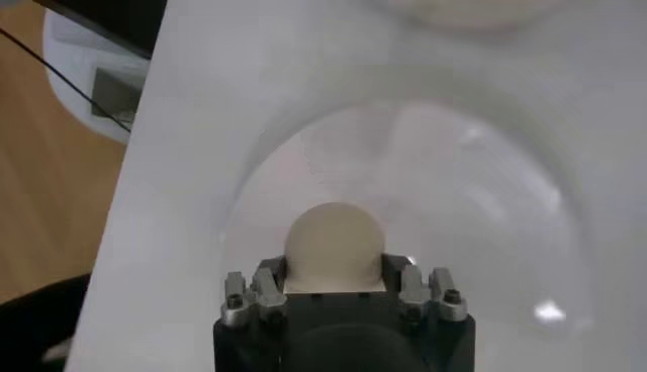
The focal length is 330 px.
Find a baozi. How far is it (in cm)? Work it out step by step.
Pixel: (334, 244)
Endpoints: (284, 248), (384, 248)
Apparent span = 384 - 284 = 100 px
Real span ≈ 7.0 cm
Depth = focal length × real span / apparent span = 330 × 7.0 / 100 = 23.1 cm
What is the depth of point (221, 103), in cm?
32.1
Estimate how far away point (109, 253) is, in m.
0.32
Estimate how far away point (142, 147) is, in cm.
32.2
